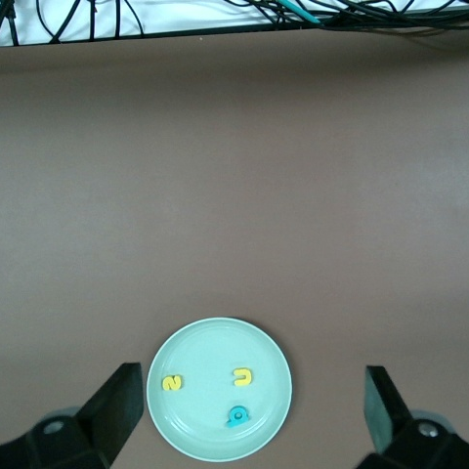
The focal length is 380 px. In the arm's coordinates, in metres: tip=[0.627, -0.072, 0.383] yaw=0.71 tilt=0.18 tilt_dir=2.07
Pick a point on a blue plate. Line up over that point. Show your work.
Blue plate: pixel (219, 381)
Spot straight below the gripper: (262, 293)
Error right in the image ≈ -0.062 m
Error up in the image ≈ -0.125 m
Image right, in the arm's axes = (cos(yaw), sin(yaw)) = (cos(0.71), sin(0.71)) = (0.758, 0.652)
Image up, in the arm's axes = (-sin(yaw), cos(yaw)) = (-0.652, 0.758)
Move = error right * image right + error up * image up = -0.062 * (0.758, 0.652) + (-0.125) * (-0.652, 0.758) = (0.035, -0.135) m
Goal = tip + move = (0.627, -0.072) + (0.035, -0.135) = (0.662, -0.207) m
Length of the move = sqrt(0.035^2 + (-0.135)^2) = 0.139 m
Lined up already (within 0.02 m)? 0.139 >= 0.02, so no
